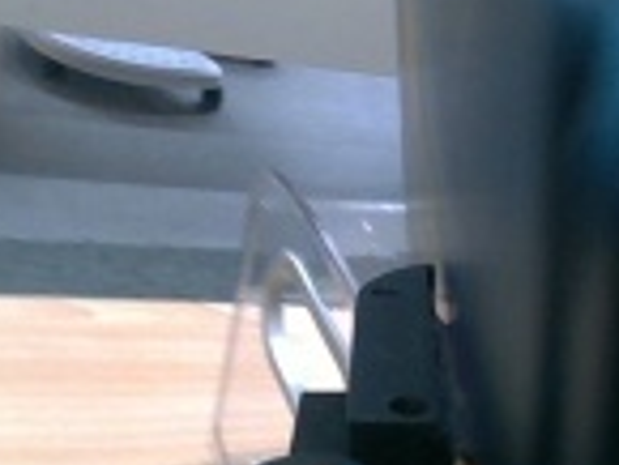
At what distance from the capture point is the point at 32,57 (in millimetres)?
2099

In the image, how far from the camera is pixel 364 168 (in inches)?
79.07

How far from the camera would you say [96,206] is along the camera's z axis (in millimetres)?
1664

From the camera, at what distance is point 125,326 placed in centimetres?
45.3

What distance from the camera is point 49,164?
1749 millimetres

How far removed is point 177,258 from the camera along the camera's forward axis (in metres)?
1.579

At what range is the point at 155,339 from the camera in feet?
1.476

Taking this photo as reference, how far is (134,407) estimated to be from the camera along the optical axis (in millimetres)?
407

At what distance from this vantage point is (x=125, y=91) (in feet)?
6.744
